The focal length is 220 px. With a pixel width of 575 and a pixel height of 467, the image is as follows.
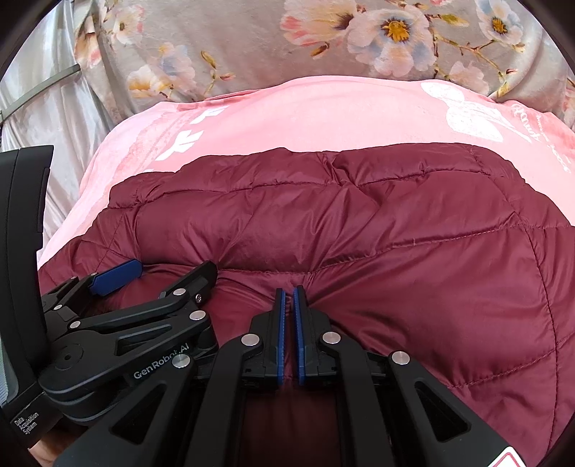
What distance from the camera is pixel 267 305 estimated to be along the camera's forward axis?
126 mm

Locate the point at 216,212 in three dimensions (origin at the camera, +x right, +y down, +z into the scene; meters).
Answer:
(-0.052, -0.020, 0.152)

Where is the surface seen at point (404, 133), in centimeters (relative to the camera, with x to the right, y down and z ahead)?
(15.7, -14.5, 24.7)

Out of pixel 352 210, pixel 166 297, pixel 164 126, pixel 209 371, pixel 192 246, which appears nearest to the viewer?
pixel 209 371

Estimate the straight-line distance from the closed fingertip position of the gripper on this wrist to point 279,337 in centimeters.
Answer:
4.9

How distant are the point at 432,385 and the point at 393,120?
0.339 m

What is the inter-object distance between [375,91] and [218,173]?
1.179ft

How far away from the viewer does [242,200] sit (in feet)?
0.504

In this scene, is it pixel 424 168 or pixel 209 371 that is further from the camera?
pixel 424 168

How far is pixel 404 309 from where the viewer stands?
0.085m

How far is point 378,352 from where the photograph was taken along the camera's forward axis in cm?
8.2

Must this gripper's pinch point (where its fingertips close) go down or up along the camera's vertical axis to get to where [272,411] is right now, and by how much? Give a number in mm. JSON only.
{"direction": "down", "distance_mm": 35}

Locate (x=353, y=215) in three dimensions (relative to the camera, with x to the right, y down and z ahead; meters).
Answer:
(0.036, -0.014, 0.120)

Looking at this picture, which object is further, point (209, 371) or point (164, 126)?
point (164, 126)

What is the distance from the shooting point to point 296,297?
109mm

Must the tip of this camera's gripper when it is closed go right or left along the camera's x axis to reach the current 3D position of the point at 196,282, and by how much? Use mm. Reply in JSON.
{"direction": "left", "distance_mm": 56}

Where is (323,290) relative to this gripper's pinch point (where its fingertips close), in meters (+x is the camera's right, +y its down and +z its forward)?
(0.017, -0.011, -0.017)

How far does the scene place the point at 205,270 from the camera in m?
0.135

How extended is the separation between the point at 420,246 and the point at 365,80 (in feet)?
1.635

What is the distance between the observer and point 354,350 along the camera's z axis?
0.227 ft

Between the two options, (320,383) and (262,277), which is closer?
(320,383)

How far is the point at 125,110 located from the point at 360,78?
764 millimetres

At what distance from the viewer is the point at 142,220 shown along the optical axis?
6.90 inches

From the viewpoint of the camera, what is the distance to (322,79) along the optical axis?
0.426 meters

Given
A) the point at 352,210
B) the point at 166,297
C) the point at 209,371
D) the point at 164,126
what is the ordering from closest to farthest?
1. the point at 209,371
2. the point at 166,297
3. the point at 352,210
4. the point at 164,126

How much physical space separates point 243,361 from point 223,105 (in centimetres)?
61.5

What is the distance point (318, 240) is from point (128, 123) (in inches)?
29.11
